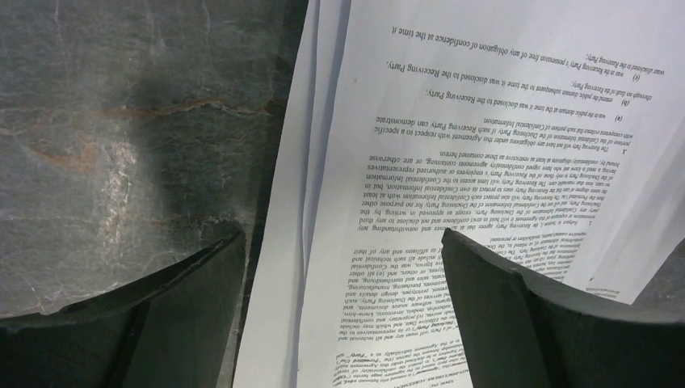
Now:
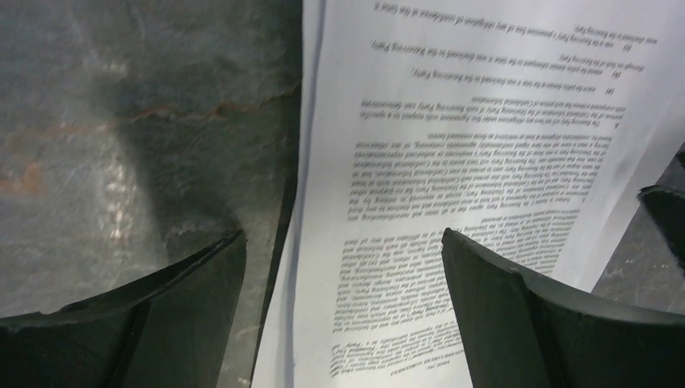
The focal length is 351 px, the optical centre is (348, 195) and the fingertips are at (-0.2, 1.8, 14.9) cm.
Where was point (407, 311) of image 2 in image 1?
[412, 325]
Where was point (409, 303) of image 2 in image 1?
[414, 317]
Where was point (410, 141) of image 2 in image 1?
[422, 158]
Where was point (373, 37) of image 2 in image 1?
[389, 59]
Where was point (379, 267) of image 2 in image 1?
[386, 278]
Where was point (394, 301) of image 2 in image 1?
[400, 314]
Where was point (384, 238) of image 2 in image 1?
[392, 250]
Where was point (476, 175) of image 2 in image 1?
[486, 195]
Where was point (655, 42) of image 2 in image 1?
[662, 73]
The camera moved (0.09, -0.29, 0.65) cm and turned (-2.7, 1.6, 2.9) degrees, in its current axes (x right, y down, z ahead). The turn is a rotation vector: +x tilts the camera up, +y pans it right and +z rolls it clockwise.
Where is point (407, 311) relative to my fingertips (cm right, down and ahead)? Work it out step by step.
Same point in image 1: (412, 325)
Lens distortion: small
With the camera's turn undone = (412, 325) rotated by (2.7, -1.6, -2.9) degrees = (407, 303)
Shift in y = 303 − 311 = -8 px, too small to triangulate
Depth ≈ 20.6 cm
Right of the camera = (x − centre x) × depth ÷ focal length = (407 − 348) × 20.6 ÷ 351 = 3.5 cm
Down from the camera = (y − centre y) × depth ÷ focal length = (311 − 195) × 20.6 ÷ 351 = 6.8 cm
Offset = (right, down, depth) − fingertips = (3.5, 6.8, 20.6) − (-0.2, 1.8, 14.9) = (3.7, 5.0, 5.7) cm
Between the fingers? no
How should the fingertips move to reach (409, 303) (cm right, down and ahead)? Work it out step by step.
Same point in image 1: (414, 317)
Lens distortion: small
With the camera's turn undone = (414, 317) rotated by (2.7, -1.6, -2.9) degrees = (409, 295)
Shift in y = 295 − 303 = -8 px, too small to triangulate
Depth ≈ 20.4 cm
Right of the camera = (x − centre x) × depth ÷ focal length = (409 − 348) × 20.4 ÷ 351 = 3.5 cm
Down from the camera = (y − centre y) × depth ÷ focal length = (303 − 195) × 20.4 ÷ 351 = 6.3 cm
Offset = (right, down, depth) − fingertips = (3.5, 6.3, 20.4) − (-0.2, 1.8, 14.9) = (3.7, 4.5, 5.5) cm
Between the fingers? no
